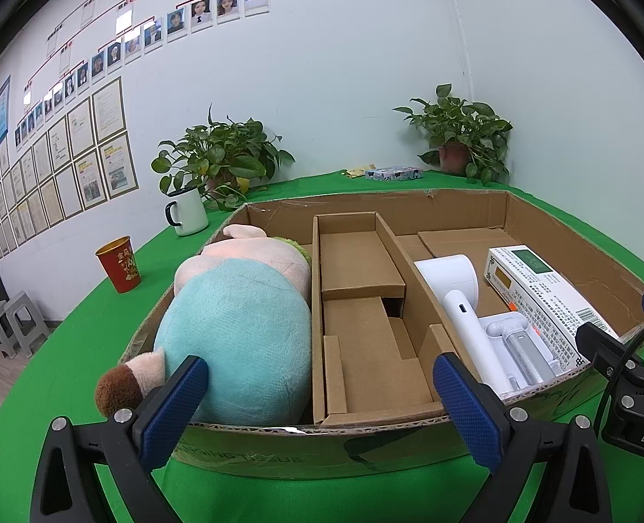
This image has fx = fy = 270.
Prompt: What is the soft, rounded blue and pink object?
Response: It is a plush stuffed toy.

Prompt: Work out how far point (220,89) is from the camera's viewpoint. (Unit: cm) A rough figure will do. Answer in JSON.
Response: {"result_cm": 107}

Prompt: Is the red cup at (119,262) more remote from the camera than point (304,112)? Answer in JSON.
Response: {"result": false}

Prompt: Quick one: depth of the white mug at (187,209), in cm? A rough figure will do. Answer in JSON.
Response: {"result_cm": 66}

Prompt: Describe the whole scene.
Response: Two dark grippers with blue pads reach toward an open cardboard box holding a plush toy, a cardboard divider and some white items. The box sits on a green surface with potted plants, a white mug and a red cup around it. Rows of portraits and framed papers hang on the pale wall behind.

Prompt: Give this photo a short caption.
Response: Robot grippers facing an open box

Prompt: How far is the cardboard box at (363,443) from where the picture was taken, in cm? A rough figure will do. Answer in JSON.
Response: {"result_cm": 10}

